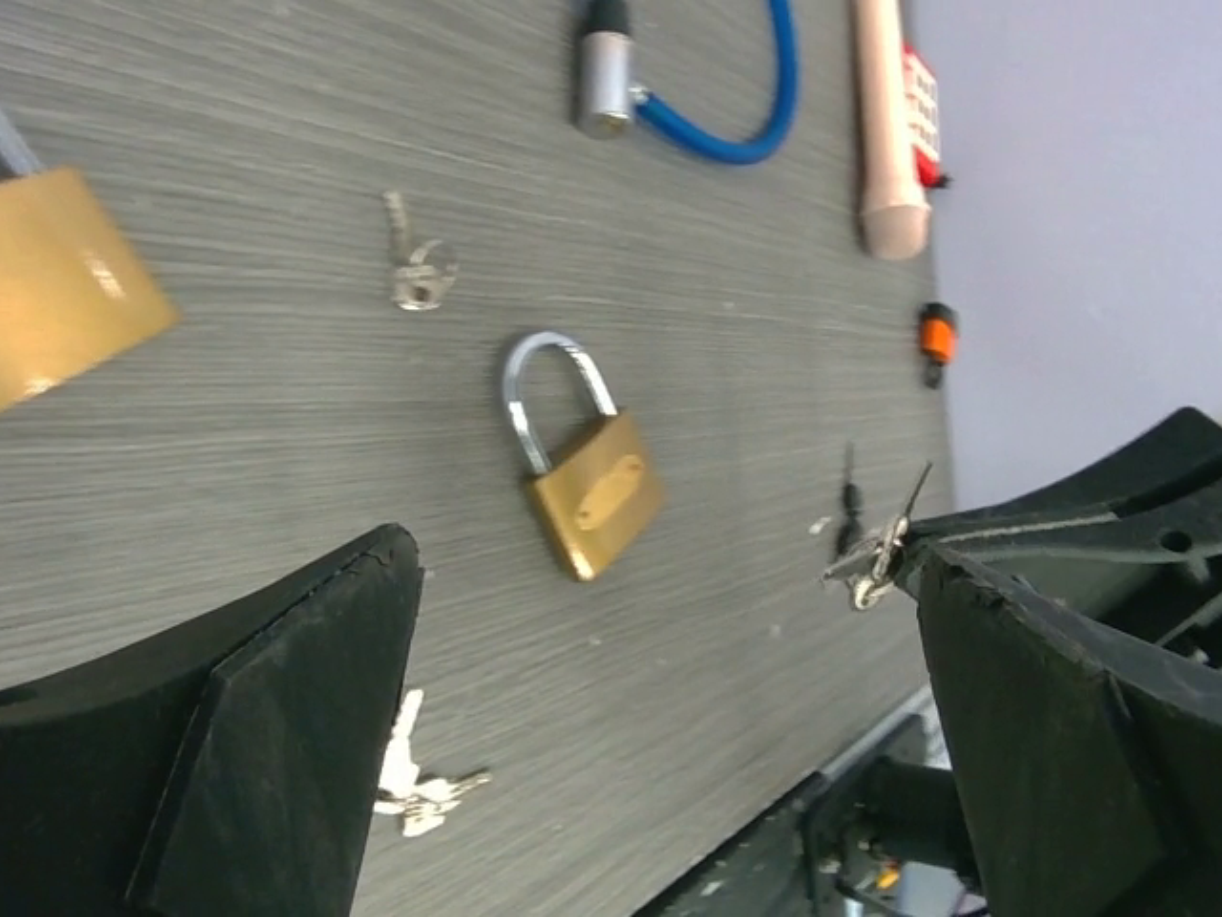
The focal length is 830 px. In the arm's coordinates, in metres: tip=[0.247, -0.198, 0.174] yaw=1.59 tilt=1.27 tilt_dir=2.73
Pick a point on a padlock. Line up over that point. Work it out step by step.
Padlock: at (592, 491)
Spot straight below the gripper: (232, 579)
Error right in the picture ≈ 0.138 m
Error up in the picture ≈ 0.040 m
Picture right, in the arm's axes = (cos(yaw), sin(yaw)) = (cos(1.59), sin(1.59)) = (-0.019, 1.000)
Picture up, in the arm's axes = (-sin(yaw), cos(yaw)) = (-1.000, -0.019)
Move = error right × picture right + error up × picture up = 0.138 × (-0.019, 1.000) + 0.040 × (-1.000, -0.019) = (-0.043, 0.137) m
Target = tip + move = (0.247, -0.198) + (-0.043, 0.137) = (0.204, -0.061) m
Distance to move = √((-0.043)² + 0.137²) = 0.144 m
Already lined up (within 0.02 m)? 0.144 ≥ 0.02, so no
